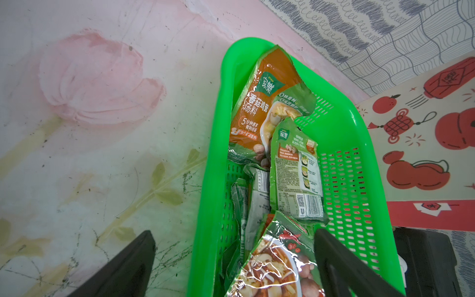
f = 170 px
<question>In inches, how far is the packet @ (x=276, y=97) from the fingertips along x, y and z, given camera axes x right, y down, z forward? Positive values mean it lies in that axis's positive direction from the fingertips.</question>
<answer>(2.4, -4.5, 5.8)</answer>
